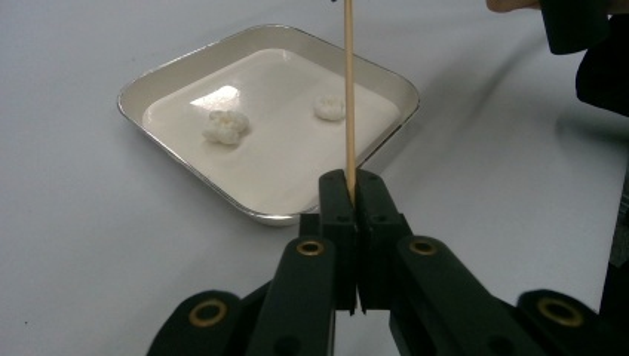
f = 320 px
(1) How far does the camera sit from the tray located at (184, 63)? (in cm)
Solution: 22.2 cm
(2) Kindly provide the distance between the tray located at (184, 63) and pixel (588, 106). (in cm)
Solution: 30.8 cm
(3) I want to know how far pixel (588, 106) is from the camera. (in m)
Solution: 0.252 m
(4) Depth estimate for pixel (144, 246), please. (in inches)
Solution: 5.9 in
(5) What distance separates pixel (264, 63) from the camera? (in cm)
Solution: 25.5 cm
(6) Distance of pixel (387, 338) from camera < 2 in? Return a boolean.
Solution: false
